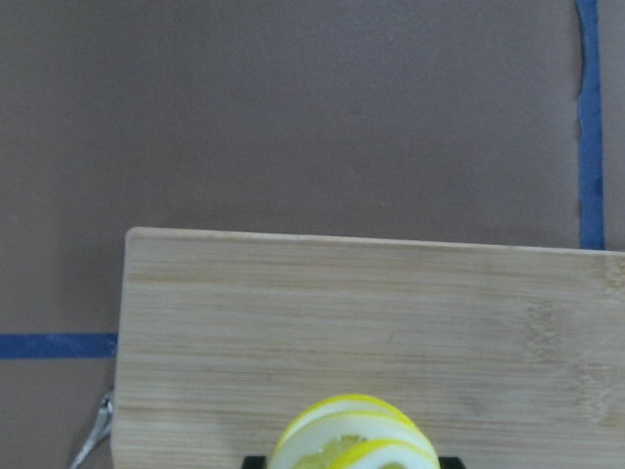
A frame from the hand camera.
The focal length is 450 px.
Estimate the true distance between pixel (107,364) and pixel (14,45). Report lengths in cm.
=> Roughly 13.8 cm.
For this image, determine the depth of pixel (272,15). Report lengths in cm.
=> Roughly 19.0 cm.
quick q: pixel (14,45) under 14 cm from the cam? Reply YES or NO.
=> NO.
